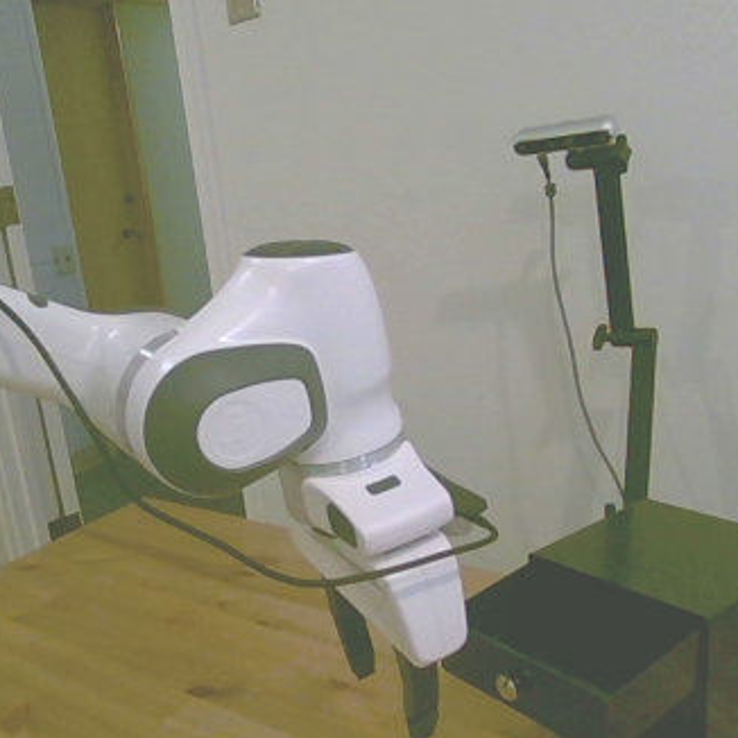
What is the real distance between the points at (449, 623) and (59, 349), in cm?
29.3
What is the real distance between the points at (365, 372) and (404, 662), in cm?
19.5
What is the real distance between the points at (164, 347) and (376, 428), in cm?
14.1
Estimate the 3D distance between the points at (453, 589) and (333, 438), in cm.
11.5
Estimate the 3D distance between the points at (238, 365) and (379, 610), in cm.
19.4
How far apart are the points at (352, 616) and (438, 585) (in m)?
0.17
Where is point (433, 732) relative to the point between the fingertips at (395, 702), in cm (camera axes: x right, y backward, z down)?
2.1, 4.2, 0.6
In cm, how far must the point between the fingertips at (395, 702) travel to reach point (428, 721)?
5.2
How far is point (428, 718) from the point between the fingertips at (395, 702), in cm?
5.4
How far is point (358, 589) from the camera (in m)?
0.60
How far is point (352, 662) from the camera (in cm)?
69.2
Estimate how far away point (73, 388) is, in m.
0.58
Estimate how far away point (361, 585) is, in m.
0.59
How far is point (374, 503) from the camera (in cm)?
53.4
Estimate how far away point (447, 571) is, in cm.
53.1
